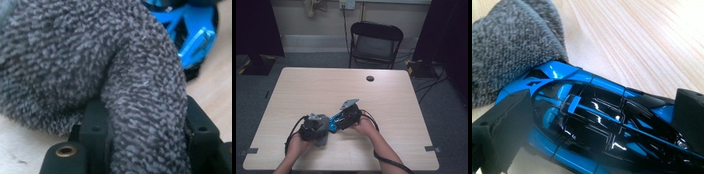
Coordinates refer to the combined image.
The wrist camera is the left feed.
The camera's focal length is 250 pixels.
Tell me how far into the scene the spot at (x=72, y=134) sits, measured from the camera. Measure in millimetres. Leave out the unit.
85
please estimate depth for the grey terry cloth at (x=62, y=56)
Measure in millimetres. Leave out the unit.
74
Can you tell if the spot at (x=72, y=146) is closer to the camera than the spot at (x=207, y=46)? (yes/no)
yes
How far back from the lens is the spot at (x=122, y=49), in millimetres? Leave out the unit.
78
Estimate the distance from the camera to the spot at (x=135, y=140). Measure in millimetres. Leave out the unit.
68
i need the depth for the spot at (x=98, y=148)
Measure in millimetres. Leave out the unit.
69
